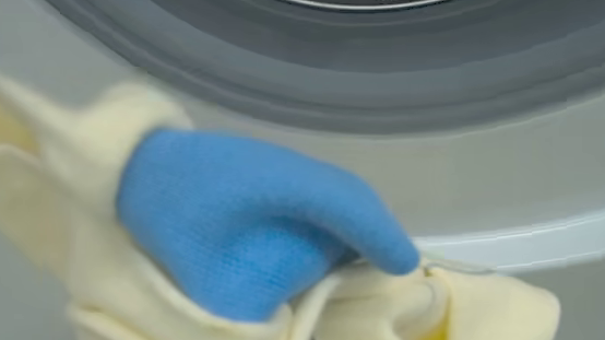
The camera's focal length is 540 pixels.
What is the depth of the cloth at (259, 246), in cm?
8.5
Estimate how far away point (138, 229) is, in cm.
8.5
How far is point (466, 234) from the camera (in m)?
0.261
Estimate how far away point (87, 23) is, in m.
0.204
